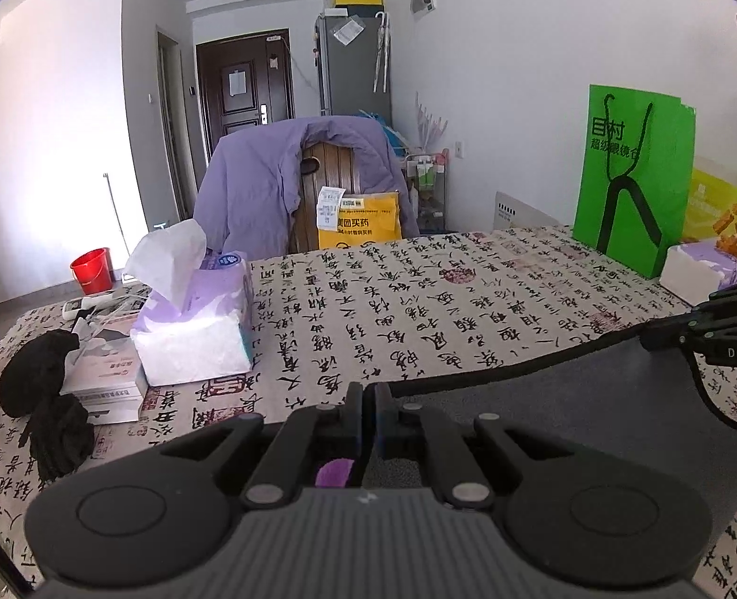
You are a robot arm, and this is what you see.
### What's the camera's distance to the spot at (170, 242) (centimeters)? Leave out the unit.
27.1

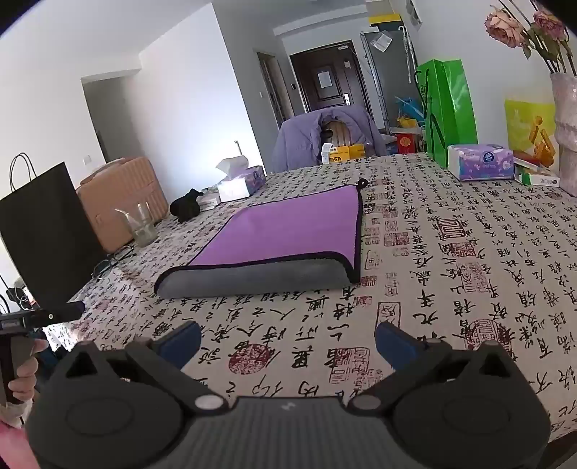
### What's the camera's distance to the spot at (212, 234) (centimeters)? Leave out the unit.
57.7

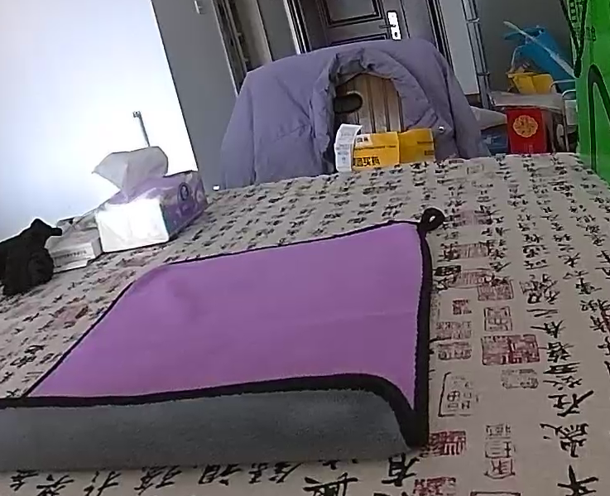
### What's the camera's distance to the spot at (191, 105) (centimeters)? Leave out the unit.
326.7

